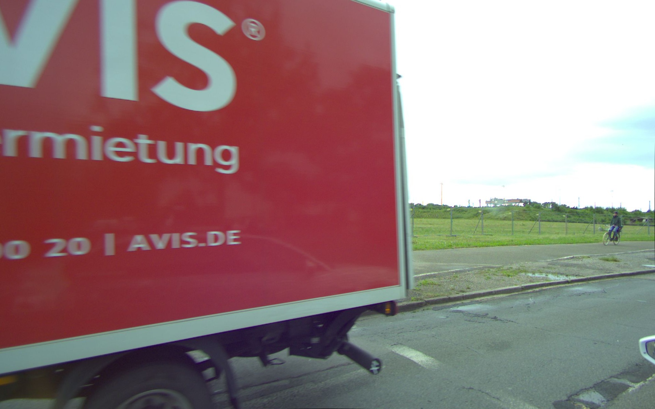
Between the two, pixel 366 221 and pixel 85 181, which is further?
pixel 366 221

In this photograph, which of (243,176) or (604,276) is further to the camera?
(604,276)

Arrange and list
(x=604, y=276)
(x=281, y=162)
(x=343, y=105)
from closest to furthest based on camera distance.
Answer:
1. (x=281, y=162)
2. (x=343, y=105)
3. (x=604, y=276)

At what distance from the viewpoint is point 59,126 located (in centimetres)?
158

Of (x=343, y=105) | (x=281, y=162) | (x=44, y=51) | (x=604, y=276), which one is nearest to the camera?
(x=44, y=51)

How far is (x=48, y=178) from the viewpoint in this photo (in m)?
1.56

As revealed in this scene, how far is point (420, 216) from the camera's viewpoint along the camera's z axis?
8.73 ft

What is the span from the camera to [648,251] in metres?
16.0

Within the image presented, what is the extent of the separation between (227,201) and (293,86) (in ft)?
2.74

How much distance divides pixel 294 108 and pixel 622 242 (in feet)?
79.9

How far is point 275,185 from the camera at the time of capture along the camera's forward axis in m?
2.08

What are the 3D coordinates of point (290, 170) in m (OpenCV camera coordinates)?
(-0.25, -0.22, 2.13)

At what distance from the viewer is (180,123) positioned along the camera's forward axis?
1823mm

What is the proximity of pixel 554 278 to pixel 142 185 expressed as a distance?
31.8 feet

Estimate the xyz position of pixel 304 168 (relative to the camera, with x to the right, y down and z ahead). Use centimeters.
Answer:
(-16, -24, 218)

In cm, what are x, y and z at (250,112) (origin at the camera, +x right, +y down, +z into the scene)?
(-47, -54, 201)

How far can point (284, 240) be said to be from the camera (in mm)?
2090

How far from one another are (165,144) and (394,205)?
62.5 inches

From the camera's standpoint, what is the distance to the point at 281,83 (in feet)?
6.98

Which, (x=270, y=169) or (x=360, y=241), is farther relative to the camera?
(x=360, y=241)

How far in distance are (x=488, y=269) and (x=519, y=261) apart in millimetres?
2681

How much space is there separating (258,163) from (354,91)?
89cm

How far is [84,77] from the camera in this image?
1.63 meters
